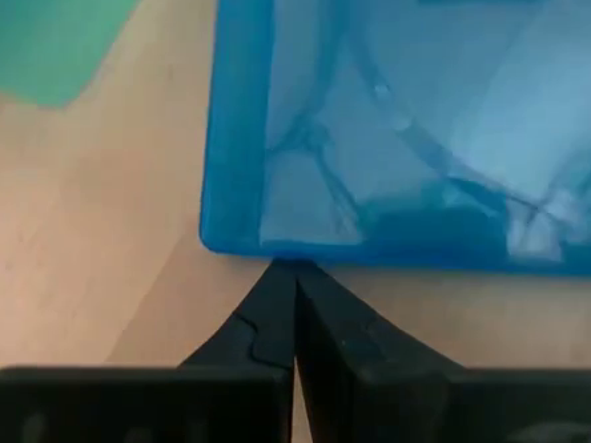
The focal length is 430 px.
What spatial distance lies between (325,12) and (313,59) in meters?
0.013

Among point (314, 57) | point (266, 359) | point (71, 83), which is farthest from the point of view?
point (71, 83)

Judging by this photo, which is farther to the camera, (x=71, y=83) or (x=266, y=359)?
(x=71, y=83)

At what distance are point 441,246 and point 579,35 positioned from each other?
5.5 centimetres

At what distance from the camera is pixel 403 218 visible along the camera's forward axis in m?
0.102

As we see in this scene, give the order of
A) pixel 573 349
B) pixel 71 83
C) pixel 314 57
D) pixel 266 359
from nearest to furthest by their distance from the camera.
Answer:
pixel 266 359
pixel 573 349
pixel 314 57
pixel 71 83

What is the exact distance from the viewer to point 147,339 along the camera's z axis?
11.3 cm

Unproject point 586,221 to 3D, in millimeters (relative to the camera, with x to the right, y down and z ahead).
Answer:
(59, 0, 94)

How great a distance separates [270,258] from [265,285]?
0.065 ft

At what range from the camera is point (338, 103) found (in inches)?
4.38

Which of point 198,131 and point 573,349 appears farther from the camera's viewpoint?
point 198,131

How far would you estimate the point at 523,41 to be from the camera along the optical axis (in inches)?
4.07

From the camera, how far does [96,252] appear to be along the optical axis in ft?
0.402

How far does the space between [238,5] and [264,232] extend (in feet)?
0.219

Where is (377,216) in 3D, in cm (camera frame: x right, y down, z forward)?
(1.9, -0.1, 10.3)

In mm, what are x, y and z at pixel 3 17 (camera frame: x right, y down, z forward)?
(-112, -79, 153)

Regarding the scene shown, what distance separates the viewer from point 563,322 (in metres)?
0.093

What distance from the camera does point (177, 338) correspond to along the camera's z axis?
112mm

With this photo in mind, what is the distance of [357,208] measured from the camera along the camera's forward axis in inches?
4.12

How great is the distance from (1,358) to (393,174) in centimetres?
12.4

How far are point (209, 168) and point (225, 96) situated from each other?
0.069 ft

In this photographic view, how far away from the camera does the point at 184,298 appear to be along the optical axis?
0.114 metres

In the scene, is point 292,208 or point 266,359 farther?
point 292,208
